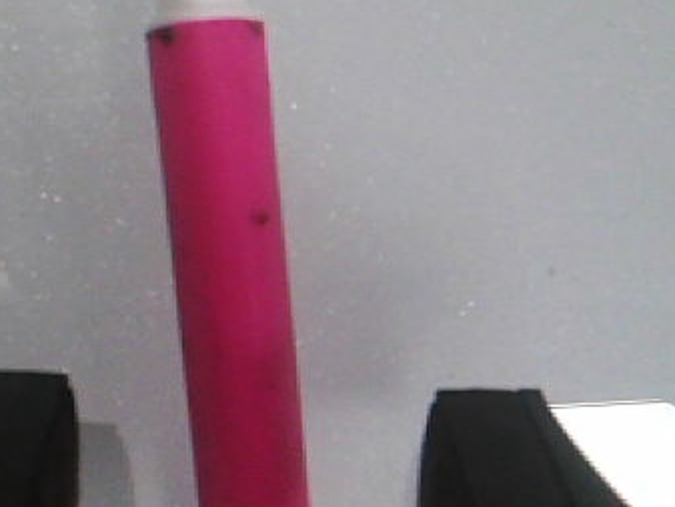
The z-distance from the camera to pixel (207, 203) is 0.12 meters.
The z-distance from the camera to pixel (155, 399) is 0.14 meters.
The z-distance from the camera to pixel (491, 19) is 0.14 meters.
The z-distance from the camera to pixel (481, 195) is 0.14 meters.
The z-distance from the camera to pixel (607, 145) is 0.15 meters.
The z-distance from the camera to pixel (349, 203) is 0.14 meters.
